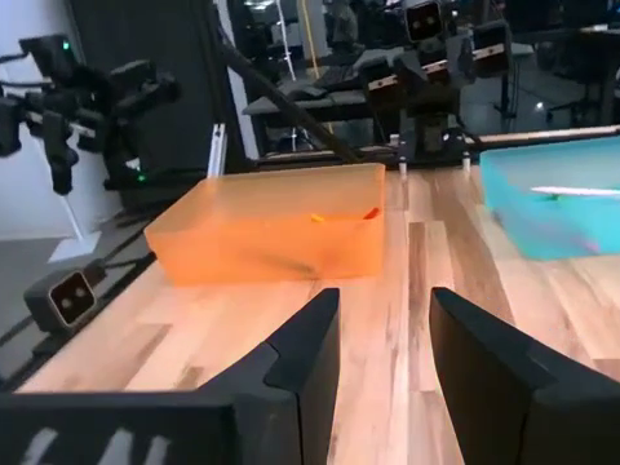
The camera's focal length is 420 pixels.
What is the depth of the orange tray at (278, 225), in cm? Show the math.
True size ≈ 24.2 cm
Edge pixels: (146, 234), (383, 219)
Apparent size = √((383 - 146)² + (234 - 219)²) = 237 px
Distance = focal length · true size / apparent size = 420 · 24.2 / 237 = 42.9 cm
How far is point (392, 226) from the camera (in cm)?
54.2
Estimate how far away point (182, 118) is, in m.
3.010
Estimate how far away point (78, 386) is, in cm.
33.0
